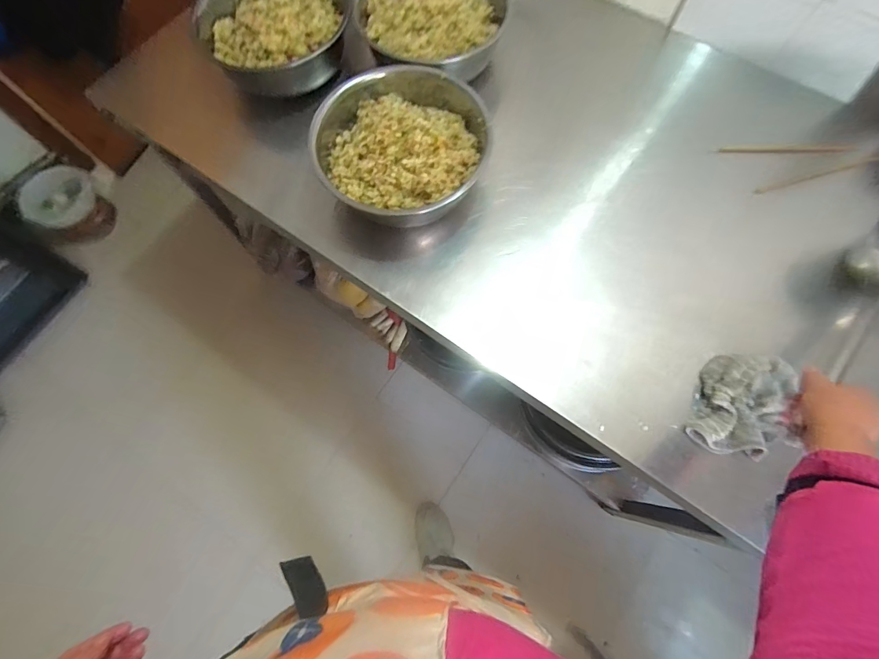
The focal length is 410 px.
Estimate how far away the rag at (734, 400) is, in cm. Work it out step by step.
Edge pixels: (683, 430), (793, 430)
Actual span ≈ 15.4 cm
Span in pixels = 793 - 683 = 110 px
Depth = focal length · actual span / span in pixels = 410 · 15.4 / 110 = 57.4 cm
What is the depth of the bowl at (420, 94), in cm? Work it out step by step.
Edge pixels: (308, 146), (490, 146)
Actual span ≈ 30.2 cm
Span in pixels = 490 - 308 = 182 px
Depth = focal length · actual span / span in pixels = 410 · 30.2 / 182 = 68.0 cm
